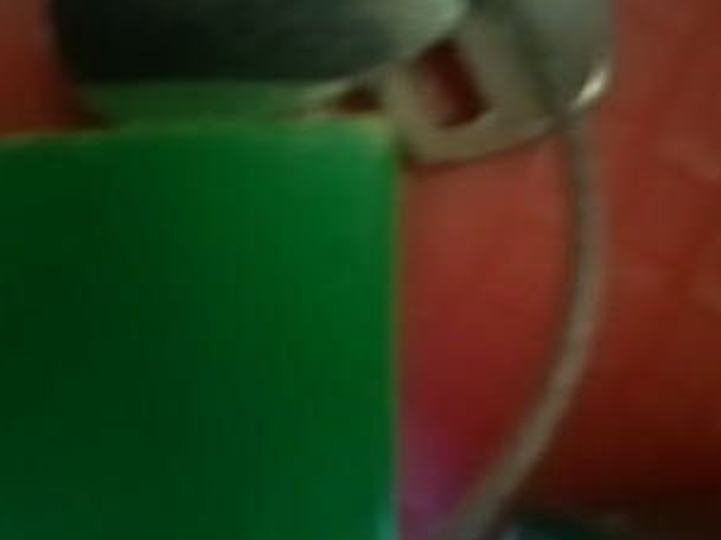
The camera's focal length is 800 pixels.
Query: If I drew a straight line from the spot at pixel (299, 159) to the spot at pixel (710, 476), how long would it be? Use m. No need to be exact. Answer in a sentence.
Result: I'd say 0.05 meters.
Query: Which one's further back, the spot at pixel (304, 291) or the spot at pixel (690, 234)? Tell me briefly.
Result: The spot at pixel (690, 234), I'd say.
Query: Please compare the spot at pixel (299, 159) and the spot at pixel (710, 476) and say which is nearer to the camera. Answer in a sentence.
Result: The spot at pixel (299, 159) is closer.
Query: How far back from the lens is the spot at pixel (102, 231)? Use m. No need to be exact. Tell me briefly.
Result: Around 0.04 meters.
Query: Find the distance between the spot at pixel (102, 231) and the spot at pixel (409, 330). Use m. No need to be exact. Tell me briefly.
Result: Just about 0.03 meters.
